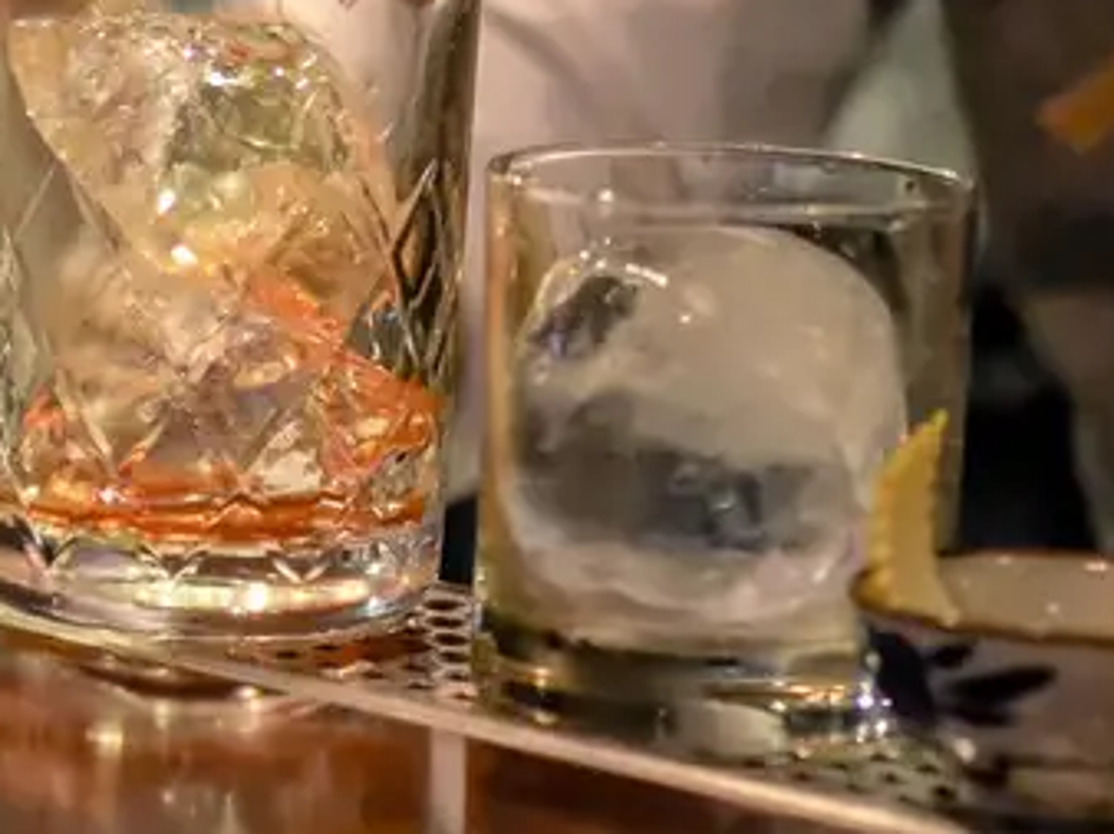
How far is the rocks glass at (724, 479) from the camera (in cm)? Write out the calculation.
Endpoints: (721, 144), (721, 743)
Physical size ≈ 12.1 cm
Size in the image = 743 - 144 = 599 px
Focal length ≈ 3300 px
Depth = focal length * physical size / size in the image = 3300 * 12.1 / 599 = 66.7 cm
